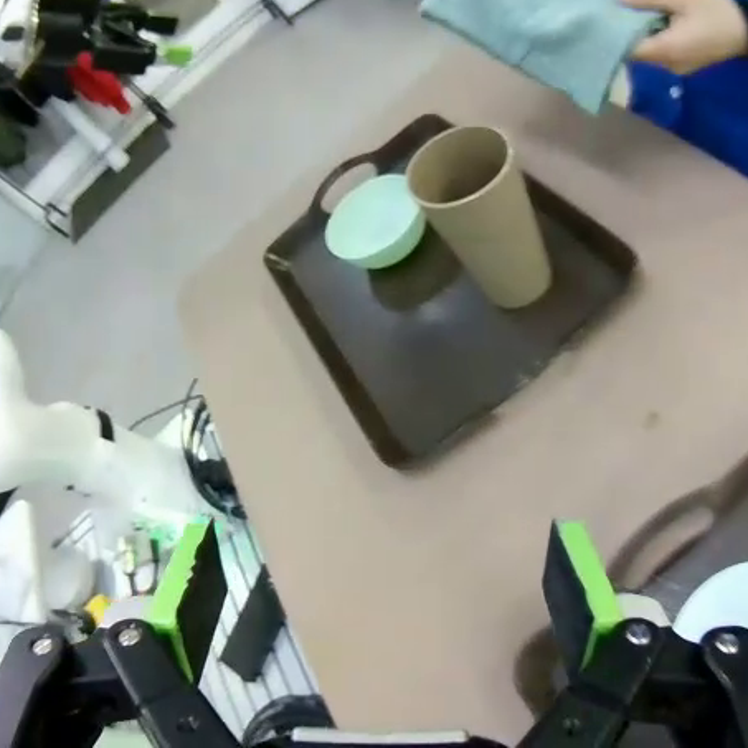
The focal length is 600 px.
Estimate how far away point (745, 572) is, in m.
0.303
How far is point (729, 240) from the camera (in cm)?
46.3
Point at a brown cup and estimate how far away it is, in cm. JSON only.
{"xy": [464, 177], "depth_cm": 49.1}
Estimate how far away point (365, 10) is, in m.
2.888
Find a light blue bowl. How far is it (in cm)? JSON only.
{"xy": [377, 223], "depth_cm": 63.0}
